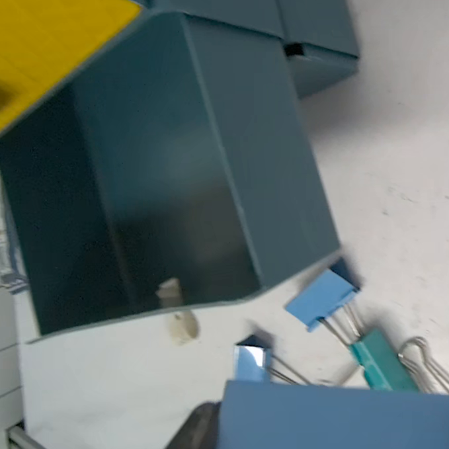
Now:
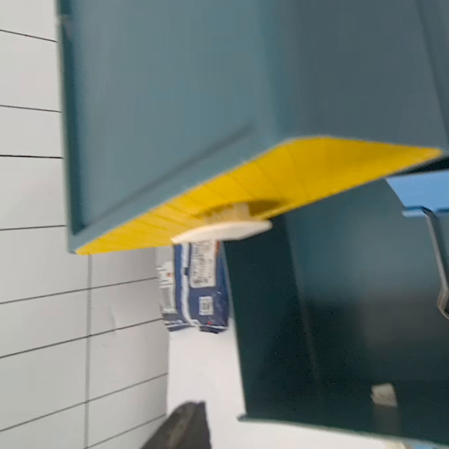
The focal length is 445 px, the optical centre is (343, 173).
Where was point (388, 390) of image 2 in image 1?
[173, 283]
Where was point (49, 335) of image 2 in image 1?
out of view
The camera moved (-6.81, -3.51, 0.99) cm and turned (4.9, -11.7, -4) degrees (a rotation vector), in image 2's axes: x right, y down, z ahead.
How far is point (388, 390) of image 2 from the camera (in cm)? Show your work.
Match in image 1: (173, 283)
Lens distortion: small, but non-square pixels can throw off triangulation
Estimated depth ≈ 23.0 cm
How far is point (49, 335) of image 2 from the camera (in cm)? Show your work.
Match in image 1: out of view, so can't triangulate
Estimated depth ≈ 56.1 cm
